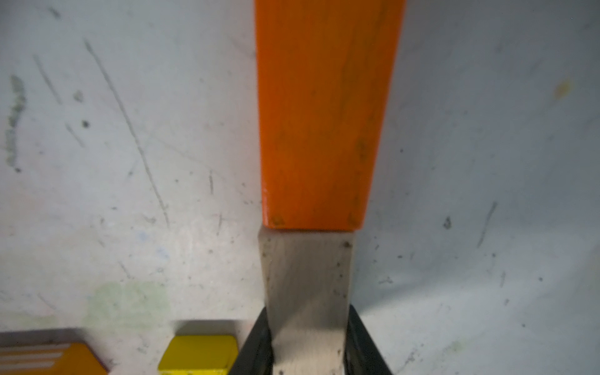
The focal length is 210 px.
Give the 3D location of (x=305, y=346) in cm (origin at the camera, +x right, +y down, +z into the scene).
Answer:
(0.1, 5.4, 8.0)

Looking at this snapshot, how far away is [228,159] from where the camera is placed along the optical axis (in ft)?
0.213

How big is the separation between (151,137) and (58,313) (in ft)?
0.312

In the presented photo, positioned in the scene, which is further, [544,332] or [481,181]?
[544,332]

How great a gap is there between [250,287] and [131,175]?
0.187 feet

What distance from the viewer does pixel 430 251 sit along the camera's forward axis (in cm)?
8.1

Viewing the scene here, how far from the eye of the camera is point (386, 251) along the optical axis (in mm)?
81

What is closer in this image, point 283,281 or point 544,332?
point 283,281

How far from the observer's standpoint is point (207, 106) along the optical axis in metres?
0.059

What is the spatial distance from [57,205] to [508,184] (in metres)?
0.151

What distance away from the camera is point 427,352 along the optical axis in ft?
0.356

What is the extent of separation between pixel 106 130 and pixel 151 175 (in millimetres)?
16

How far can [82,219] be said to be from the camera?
7.3 centimetres

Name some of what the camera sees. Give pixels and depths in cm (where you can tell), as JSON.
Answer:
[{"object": "orange block", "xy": [325, 113]}, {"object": "yellow block", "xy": [198, 354], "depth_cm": 9.3}, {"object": "tan block", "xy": [308, 286], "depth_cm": 6.8}]

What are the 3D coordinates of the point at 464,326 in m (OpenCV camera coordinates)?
(0.077, 0.059, 0.101)

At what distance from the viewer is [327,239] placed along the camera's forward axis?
61mm

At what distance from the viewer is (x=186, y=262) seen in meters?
0.082
